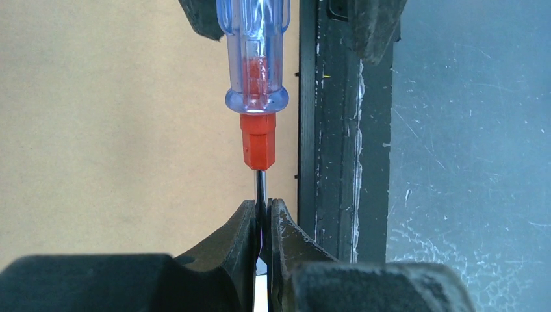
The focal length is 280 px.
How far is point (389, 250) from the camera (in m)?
0.366
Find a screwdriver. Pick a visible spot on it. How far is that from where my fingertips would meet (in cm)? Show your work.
Where the fingertips would meet: pixel (265, 206), depth ≈ 14.8 cm
Screwdriver: pixel (253, 19), depth ≈ 7.6 cm
Forward = object depth − fingertip depth = 7.6 − 14.8 = -7.2 cm
Right of the fingertips ≈ 0.1 cm
Down from the fingertips ≈ -6.3 cm
Total distance = √(forward² + right² + down²) = √((-7.2)² + 0.1² + (-6.3)²) = 9.6 cm
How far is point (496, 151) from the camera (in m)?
0.434
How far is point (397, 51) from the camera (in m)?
0.387
